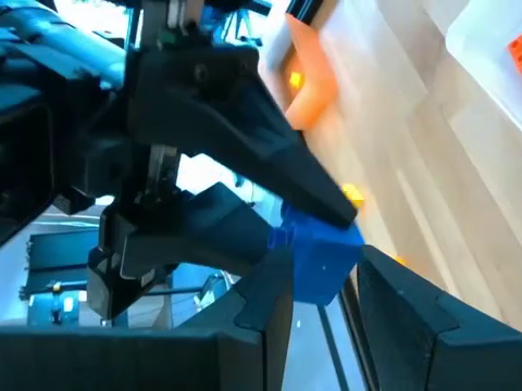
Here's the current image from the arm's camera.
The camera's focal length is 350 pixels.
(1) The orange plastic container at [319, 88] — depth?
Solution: About 0.583 m from the camera.
